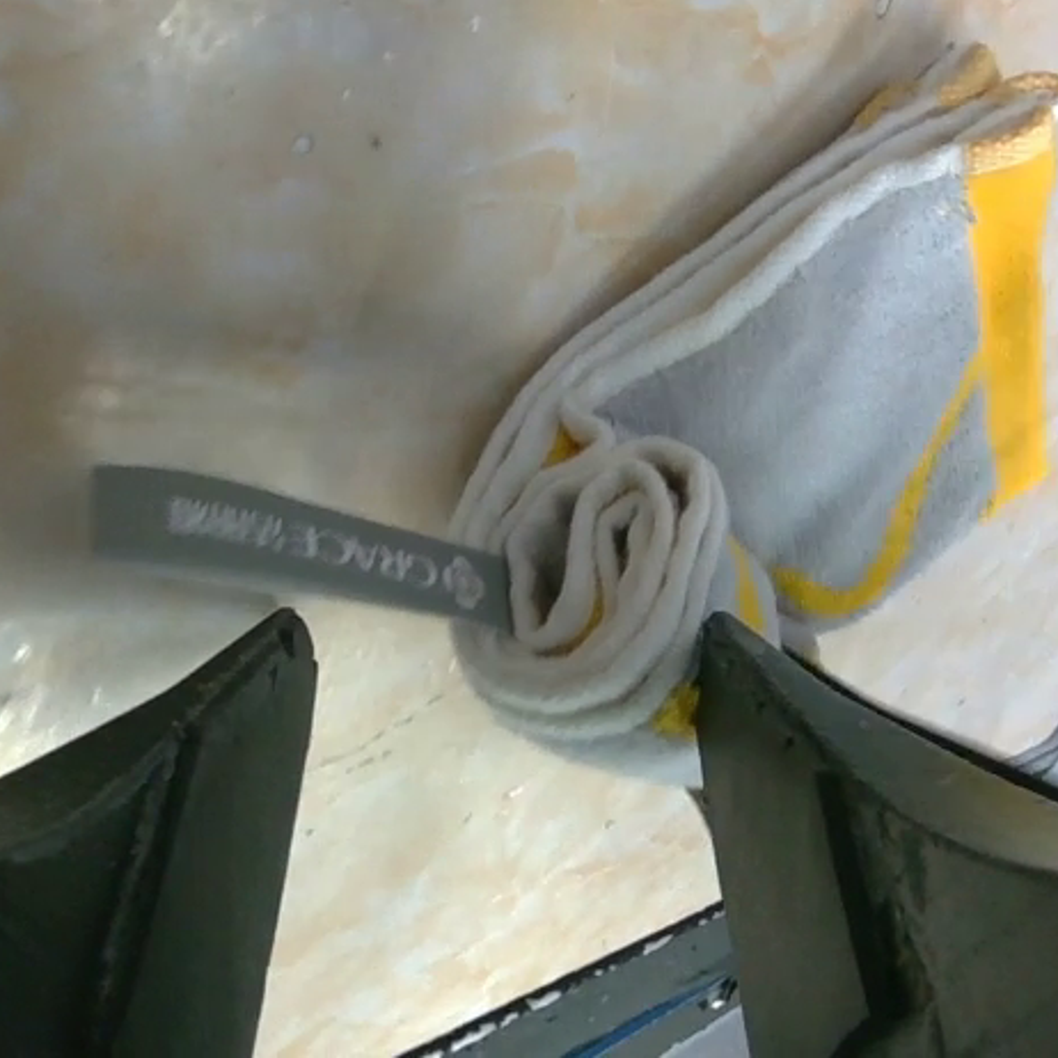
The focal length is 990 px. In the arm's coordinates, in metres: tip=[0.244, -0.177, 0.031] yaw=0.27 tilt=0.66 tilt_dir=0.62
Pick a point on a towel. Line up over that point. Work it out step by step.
Towel: pixel (777, 427)
Spot straight below the gripper: (499, 636)
Gap right in the picture: about 0.065 m
Gap up in the picture: about 0.010 m
Picture right, in the arm's axes = (cos(yaw), sin(yaw)) = (cos(0.27), sin(0.27)) = (0.964, 0.267)
Picture up, in the arm's axes = (-sin(yaw), cos(yaw)) = (-0.267, 0.964)
Move = gap right * picture right + gap up * picture up = 0.065 * (0.964, 0.267) + 0.010 * (-0.267, 0.964) = (0.060, 0.027) m
Goal = tip + move = (0.244, -0.177) + (0.060, 0.027) = (0.304, -0.150) m
Distance to move = sqrt(0.060^2 + 0.027^2) = 0.066 m
Lined up before the move (within 0.02 m)? 0.066 >= 0.02, so no
